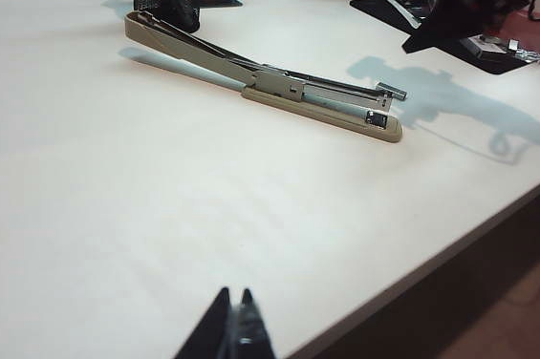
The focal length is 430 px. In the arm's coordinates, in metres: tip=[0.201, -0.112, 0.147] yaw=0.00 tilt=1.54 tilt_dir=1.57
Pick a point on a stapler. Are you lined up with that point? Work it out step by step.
Stapler: pixel (348, 106)
Spot straight below the gripper: below the image
Error right in the image ≈ 0.088 m
Error up in the image ≈ 0.320 m
Image right, in the arm's axes = (cos(yaw), sin(yaw)) = (cos(0.00), sin(0.00)) = (1.000, 0.000)
Image up, in the arm's axes = (-sin(yaw), cos(yaw)) = (0.000, 1.000)
Move = error right * image right + error up * image up = 0.088 * (1.000, 0.000) + 0.320 * (0.000, 1.000) = (0.088, 0.320) m
Target = tip + move = (0.201, -0.112) + (0.088, 0.320) = (0.289, 0.208) m
Length of the move = sqrt(0.088^2 + 0.320^2) = 0.332 m
Lined up (within 0.02 m)? 0.332 >= 0.02, so no
